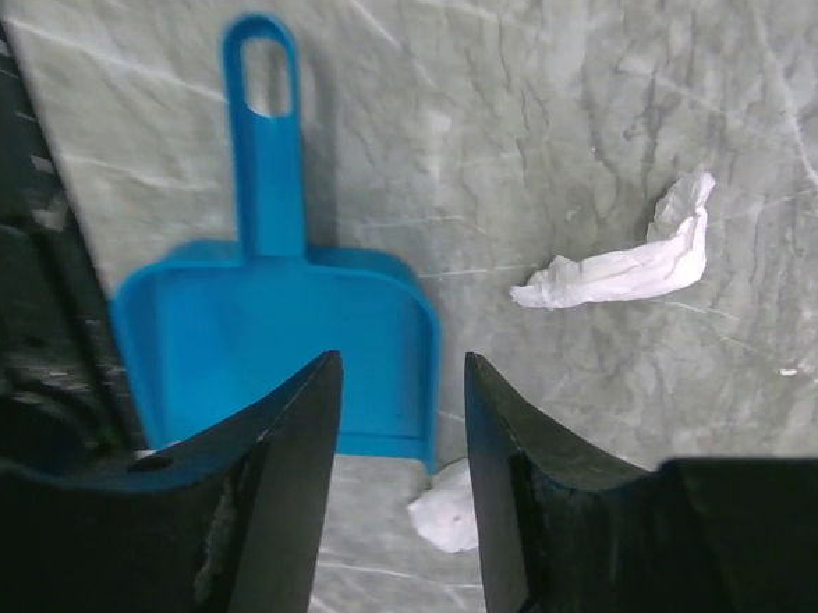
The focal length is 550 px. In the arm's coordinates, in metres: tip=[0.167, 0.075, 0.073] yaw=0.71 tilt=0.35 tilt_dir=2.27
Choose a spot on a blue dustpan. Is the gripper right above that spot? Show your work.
Blue dustpan: pixel (218, 322)
Spot straight below the gripper: (404, 285)
Gap right in the image ≈ -0.075 m
Gap up in the image ≈ -0.024 m
Image right, in the arm's axes = (cos(yaw), sin(yaw)) = (cos(0.71), sin(0.71)) = (0.758, 0.652)
Image up, in the arm's axes = (-sin(yaw), cos(yaw)) = (-0.652, 0.758)
Move = gap right · image right + gap up · image up = -0.075 · (0.758, 0.652) + (-0.024) · (-0.652, 0.758) = (-0.041, -0.067) m
Goal = tip + move = (0.167, 0.075) + (-0.041, -0.067) = (0.126, 0.008) m
Length of the move = √((-0.041)² + (-0.067)²) = 0.079 m
Lined up (within 0.02 m)? 0.079 ≥ 0.02, so no
